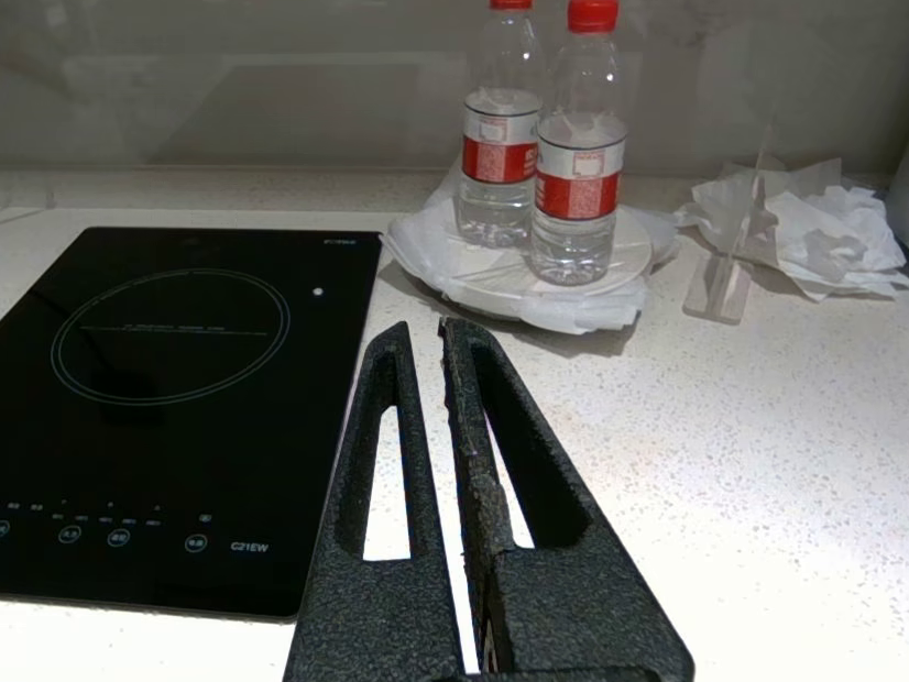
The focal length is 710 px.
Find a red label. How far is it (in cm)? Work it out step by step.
Pixel: (581, 198)
Endpoints: (536, 195), (616, 196)
Size in pixels = √((616 - 536)² + (196 - 195)²) = 80 px
Physical size ≈ 5.6 cm
Depth = focal length · physical size / size in pixels = 710 · 5.6 / 80 = 49.7 cm
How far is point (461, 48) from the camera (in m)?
0.63
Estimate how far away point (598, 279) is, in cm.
55.0
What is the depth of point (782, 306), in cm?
56.7
